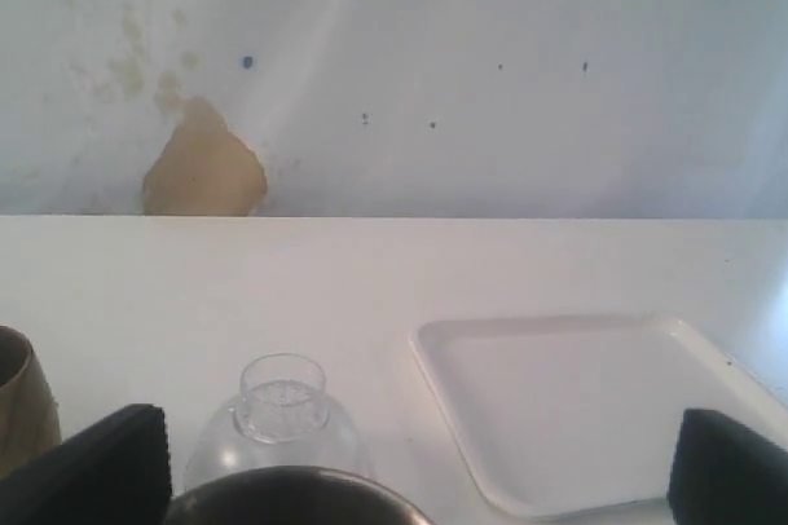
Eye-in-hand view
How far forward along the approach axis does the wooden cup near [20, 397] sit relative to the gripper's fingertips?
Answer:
0.134 metres
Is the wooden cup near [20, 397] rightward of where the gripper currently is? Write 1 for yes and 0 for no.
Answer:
0
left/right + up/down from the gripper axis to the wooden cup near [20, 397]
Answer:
0.167 metres left; 0.073 metres down
